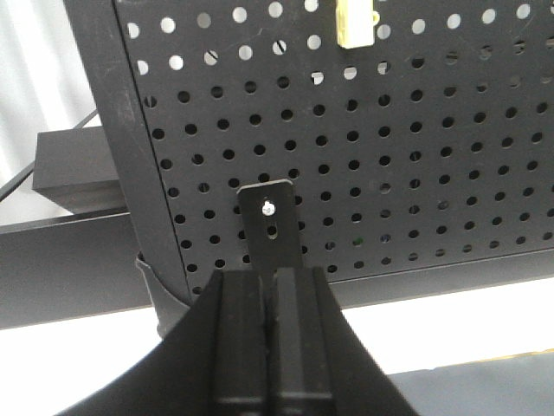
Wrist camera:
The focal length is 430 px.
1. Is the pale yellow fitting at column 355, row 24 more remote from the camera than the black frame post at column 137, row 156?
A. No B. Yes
A
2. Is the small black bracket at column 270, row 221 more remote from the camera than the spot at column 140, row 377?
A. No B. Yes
B
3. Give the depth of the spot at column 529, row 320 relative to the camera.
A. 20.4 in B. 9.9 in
B
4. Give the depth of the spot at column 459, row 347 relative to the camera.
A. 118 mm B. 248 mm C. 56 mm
B
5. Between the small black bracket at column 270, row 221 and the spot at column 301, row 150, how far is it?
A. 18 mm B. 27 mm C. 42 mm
C
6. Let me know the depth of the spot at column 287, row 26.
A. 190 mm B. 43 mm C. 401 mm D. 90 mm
A
